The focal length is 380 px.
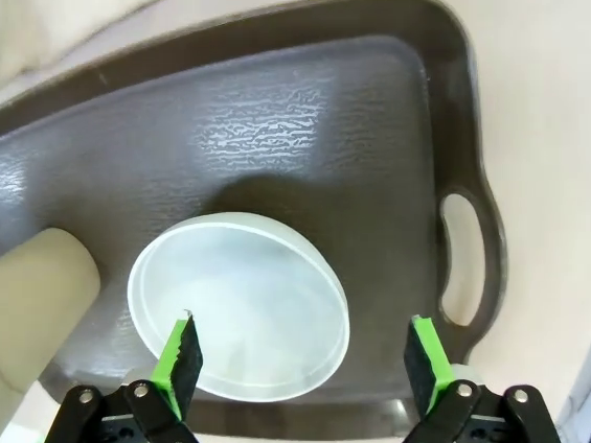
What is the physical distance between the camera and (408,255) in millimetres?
214

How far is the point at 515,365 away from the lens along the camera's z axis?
245 mm

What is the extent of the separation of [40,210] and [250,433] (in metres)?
0.238

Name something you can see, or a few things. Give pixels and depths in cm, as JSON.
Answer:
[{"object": "whitish bowl", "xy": [235, 320], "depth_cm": 23.2}]

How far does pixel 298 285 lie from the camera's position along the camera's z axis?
222 millimetres

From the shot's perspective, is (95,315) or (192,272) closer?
(192,272)

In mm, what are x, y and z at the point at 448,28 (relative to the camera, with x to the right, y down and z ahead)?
(67, -85, 143)

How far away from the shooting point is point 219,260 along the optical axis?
8.65 inches

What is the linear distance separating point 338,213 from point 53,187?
19.2 cm

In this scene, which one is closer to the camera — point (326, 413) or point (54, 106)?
point (54, 106)

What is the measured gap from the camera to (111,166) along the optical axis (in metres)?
0.213

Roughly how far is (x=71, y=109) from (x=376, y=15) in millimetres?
183

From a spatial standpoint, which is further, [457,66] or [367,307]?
[367,307]

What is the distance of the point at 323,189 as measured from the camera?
0.203 metres

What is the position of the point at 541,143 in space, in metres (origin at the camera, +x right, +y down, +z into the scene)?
(0.136, -0.043, 0.177)

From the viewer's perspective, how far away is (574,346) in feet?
0.761

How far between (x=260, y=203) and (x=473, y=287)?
14.0 centimetres

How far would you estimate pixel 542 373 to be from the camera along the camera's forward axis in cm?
24.6
